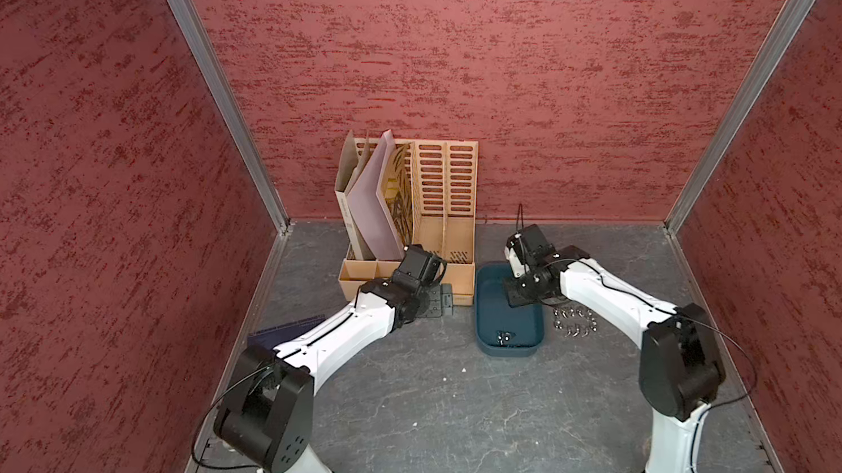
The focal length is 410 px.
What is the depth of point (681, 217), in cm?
123.5
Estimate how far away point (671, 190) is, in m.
1.187
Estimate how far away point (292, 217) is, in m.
1.264
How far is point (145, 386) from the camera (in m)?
0.734
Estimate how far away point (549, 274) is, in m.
0.691
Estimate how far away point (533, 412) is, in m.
0.880
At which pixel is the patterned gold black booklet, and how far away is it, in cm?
(398, 193), 102.2 cm
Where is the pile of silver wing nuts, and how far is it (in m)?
(502, 337), 0.978 m
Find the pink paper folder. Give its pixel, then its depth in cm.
(379, 230), 102.4 cm
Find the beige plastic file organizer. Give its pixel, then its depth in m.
(429, 189), 1.174 m
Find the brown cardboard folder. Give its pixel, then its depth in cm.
(351, 159), 98.5 cm
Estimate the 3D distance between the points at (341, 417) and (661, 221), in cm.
107.6
